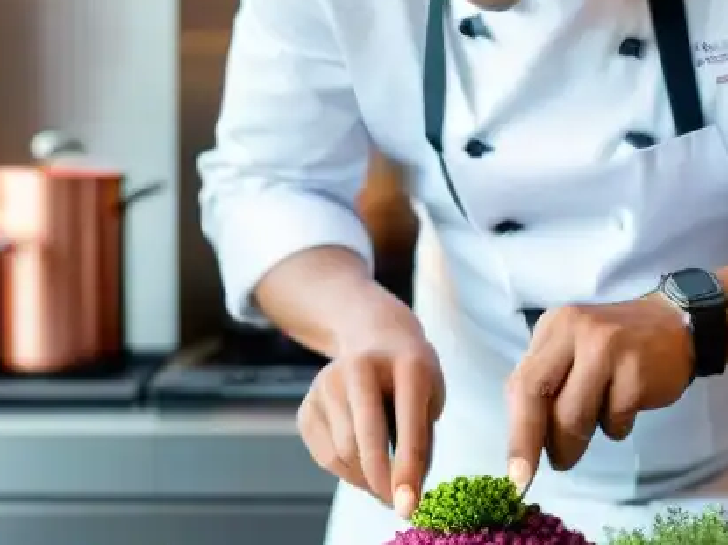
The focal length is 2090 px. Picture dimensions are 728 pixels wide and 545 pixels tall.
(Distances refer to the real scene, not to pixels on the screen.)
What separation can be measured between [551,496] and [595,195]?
31 centimetres

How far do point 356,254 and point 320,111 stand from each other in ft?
0.58

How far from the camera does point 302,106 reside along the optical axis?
2.00 meters

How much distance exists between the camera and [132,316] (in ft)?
10.4

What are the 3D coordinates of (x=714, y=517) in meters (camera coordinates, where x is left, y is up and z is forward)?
(-0.20, -0.14, 1.19)

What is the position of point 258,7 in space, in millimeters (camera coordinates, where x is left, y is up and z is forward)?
(100, 251, 1985)

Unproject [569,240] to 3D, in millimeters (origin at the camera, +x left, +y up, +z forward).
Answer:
(-198, 30, 2002)

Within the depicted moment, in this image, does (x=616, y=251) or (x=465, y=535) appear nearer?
(x=465, y=535)

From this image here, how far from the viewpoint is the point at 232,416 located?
105 inches

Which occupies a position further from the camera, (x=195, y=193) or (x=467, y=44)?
(x=195, y=193)

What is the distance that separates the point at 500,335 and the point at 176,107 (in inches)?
44.6

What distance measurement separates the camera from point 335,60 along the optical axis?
2.00 metres

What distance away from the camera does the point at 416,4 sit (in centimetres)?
193

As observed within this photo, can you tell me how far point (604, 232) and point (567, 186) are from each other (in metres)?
0.07

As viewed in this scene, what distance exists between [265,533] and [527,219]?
760mm

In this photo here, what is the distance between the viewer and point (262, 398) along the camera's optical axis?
8.83 feet

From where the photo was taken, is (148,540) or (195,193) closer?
(148,540)

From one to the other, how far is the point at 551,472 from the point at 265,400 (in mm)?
686

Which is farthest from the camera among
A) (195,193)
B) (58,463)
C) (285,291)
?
(195,193)

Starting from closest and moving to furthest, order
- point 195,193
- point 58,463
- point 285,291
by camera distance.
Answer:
point 285,291
point 58,463
point 195,193

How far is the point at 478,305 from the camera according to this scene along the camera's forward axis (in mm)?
2134

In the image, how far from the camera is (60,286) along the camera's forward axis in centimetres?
285

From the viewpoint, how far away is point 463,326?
217cm
